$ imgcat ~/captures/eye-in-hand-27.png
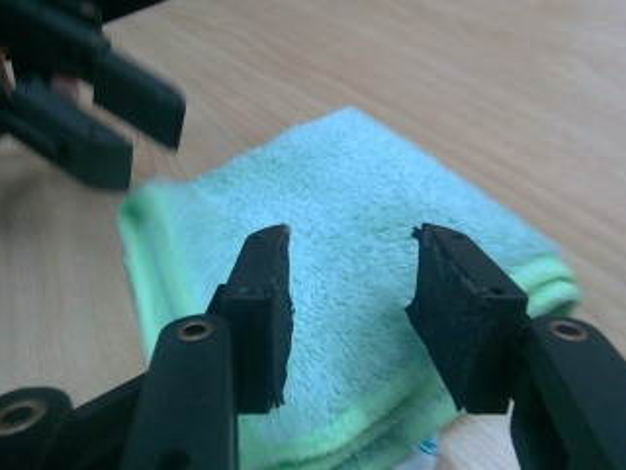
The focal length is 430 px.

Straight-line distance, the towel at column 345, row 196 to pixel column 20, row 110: 0.111 meters.
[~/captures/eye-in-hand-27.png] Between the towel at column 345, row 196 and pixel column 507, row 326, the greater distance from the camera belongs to the towel at column 345, row 196.
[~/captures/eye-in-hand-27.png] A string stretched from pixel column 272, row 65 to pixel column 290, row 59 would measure 0.014 meters.
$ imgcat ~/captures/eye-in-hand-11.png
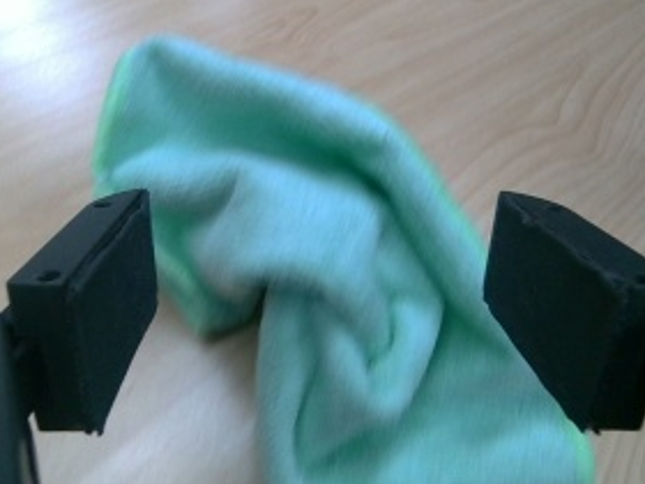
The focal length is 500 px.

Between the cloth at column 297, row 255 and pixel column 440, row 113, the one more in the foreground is the cloth at column 297, row 255.
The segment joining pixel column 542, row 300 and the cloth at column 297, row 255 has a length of 0.069 meters.
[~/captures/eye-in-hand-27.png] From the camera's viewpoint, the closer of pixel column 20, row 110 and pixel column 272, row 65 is pixel column 20, row 110.
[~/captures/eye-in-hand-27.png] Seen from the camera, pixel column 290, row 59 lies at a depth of 0.306 meters.
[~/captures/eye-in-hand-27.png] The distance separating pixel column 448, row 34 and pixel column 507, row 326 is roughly 0.274 meters.
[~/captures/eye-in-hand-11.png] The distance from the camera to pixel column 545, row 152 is 0.272 meters.
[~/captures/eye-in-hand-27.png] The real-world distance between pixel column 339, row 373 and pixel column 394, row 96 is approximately 0.181 meters.
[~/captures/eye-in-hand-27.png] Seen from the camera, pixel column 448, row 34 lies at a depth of 0.290 meters.
